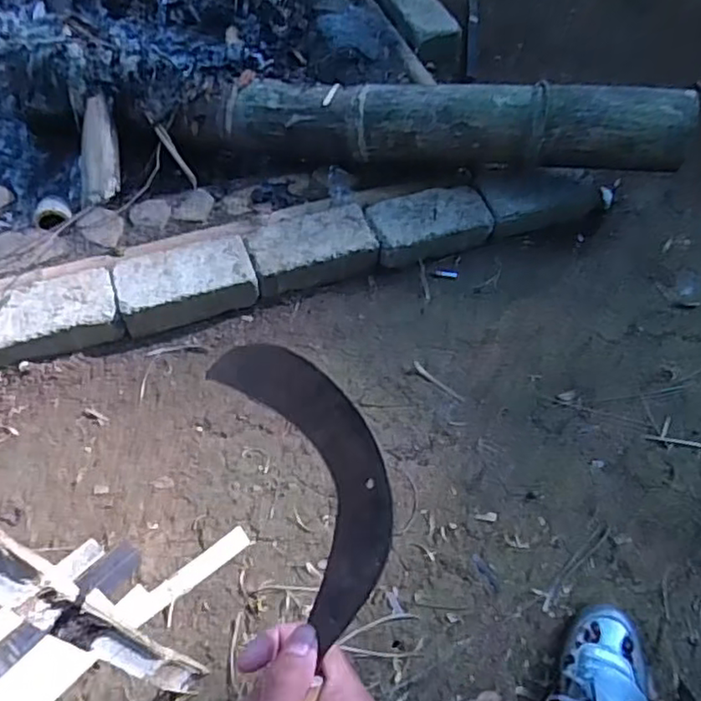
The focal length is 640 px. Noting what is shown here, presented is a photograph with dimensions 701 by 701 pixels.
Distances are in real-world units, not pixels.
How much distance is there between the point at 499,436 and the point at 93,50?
3.247 feet

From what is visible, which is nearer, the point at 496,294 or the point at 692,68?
the point at 496,294

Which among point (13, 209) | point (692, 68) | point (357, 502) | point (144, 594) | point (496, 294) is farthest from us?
point (692, 68)

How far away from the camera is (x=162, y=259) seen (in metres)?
1.002

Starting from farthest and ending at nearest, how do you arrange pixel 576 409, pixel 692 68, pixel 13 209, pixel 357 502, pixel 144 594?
1. pixel 692 68
2. pixel 13 209
3. pixel 576 409
4. pixel 144 594
5. pixel 357 502

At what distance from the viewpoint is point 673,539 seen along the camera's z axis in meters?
0.841

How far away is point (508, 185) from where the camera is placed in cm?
114.4

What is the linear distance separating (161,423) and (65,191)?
57.9cm

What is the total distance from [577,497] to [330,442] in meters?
0.652

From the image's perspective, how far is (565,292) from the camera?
3.562ft

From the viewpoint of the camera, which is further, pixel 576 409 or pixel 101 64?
pixel 101 64

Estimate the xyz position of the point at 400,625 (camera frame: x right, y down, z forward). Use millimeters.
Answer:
(60, 331, 768)

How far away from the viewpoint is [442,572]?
0.807 meters

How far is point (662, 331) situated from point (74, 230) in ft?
3.218

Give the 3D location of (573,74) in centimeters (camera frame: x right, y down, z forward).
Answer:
(48.1, -59.5, 137.8)

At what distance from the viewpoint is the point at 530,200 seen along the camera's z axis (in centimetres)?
110.9

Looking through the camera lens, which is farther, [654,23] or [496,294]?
[654,23]

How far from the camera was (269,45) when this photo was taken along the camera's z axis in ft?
4.666

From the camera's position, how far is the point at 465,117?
1017 mm

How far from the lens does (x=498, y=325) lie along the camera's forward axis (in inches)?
40.79

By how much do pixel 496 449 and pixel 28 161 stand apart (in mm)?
1049

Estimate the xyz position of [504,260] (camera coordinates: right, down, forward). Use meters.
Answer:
(0.267, -0.156, 1.107)

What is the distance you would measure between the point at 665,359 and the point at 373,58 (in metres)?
0.841
